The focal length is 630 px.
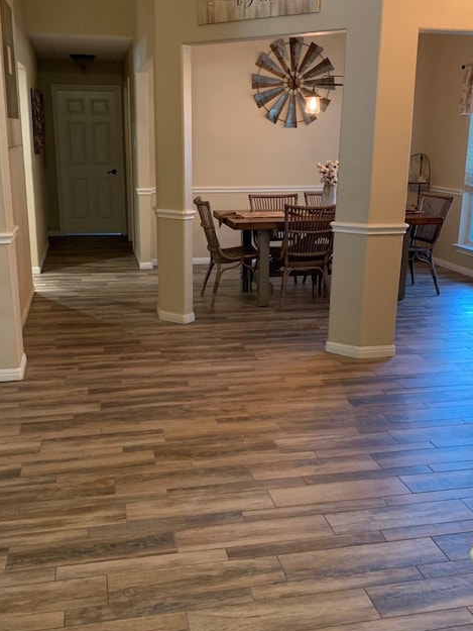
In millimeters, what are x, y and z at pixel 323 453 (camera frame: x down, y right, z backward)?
(670, 420, -3061)

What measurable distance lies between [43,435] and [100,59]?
7003 mm

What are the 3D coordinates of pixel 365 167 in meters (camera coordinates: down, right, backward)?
(-0.95, 0.83, -4.07)

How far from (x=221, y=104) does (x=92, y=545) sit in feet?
18.9

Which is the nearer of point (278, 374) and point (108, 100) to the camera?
point (278, 374)

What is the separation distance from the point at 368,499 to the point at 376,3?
9.48ft

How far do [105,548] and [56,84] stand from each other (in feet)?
27.5

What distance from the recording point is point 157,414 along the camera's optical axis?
11.4ft

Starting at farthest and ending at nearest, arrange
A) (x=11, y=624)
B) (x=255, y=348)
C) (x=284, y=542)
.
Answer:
(x=255, y=348)
(x=284, y=542)
(x=11, y=624)

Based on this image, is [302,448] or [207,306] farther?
[207,306]

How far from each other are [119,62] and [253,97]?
2927mm

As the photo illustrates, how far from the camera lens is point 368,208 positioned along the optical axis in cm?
412

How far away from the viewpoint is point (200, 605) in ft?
6.75

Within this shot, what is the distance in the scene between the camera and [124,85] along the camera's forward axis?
348 inches

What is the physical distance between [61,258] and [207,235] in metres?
3.08

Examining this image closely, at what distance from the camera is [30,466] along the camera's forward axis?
9.47 ft

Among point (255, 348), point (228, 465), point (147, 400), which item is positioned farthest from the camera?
point (255, 348)

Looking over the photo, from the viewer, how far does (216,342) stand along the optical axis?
185 inches

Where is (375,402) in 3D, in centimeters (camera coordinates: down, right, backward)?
(50, 81, -368)

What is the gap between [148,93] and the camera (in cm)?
678

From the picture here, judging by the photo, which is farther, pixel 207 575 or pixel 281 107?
pixel 281 107

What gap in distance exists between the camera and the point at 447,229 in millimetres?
7653

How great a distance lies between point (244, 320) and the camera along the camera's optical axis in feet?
17.2
